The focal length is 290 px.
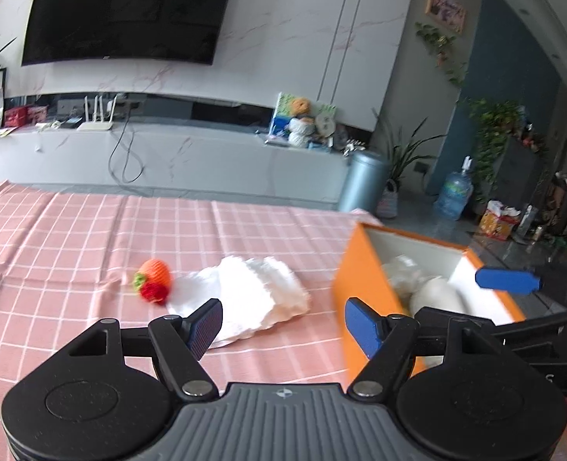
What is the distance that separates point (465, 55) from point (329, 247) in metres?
2.428

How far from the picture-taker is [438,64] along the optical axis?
69.99 inches

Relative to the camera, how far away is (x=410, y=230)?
1817mm

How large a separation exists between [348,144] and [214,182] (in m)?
0.915

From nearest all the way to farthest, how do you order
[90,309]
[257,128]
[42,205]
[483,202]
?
[90,309], [42,205], [257,128], [483,202]

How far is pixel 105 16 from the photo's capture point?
3.344 feet

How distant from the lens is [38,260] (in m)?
0.310

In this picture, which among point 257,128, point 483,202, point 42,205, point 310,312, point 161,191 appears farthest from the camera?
point 483,202

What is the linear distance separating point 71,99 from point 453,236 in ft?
9.195

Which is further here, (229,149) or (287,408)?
(229,149)

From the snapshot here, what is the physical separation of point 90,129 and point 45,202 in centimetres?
107.1

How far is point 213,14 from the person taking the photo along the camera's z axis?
1.211m

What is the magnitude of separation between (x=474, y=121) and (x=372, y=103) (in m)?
1.161

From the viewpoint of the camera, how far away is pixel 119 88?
135.2 centimetres

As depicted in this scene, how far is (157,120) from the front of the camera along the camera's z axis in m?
1.507

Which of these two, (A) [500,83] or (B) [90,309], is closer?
(B) [90,309]

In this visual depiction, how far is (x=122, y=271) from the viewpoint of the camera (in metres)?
0.350

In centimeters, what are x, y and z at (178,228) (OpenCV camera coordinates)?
(-18.2, -0.4, 48.0)

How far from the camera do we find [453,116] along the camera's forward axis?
6.737 feet

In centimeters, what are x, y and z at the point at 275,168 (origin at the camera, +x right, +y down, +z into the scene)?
(-4.4, -35.6, 164.6)

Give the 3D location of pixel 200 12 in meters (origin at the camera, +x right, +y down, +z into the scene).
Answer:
(-0.446, -1.171, 1.182)

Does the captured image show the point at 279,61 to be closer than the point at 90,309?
No

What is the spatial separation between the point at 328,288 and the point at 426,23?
2.260 metres
